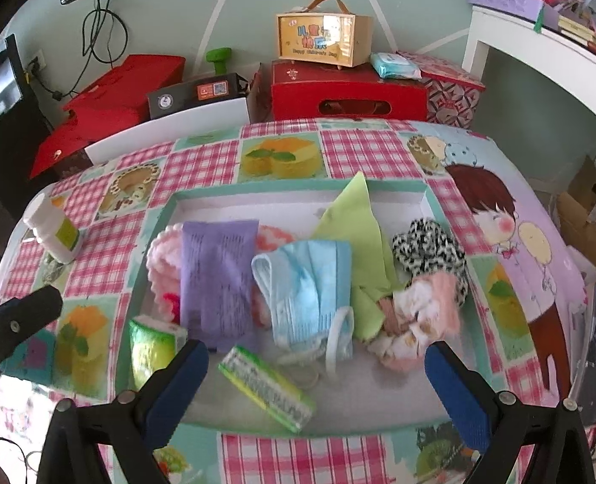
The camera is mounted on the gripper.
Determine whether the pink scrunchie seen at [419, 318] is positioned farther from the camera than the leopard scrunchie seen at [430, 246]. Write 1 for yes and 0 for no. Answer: 0
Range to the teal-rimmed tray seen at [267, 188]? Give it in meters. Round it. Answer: roughly 0.28 meters
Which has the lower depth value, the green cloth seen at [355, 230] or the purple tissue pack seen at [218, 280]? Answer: the purple tissue pack
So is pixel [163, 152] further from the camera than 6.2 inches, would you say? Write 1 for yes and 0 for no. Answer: 1
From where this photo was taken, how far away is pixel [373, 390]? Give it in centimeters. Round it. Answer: roughly 17 centimeters
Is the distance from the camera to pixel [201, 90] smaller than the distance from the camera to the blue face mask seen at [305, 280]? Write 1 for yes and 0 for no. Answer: 0
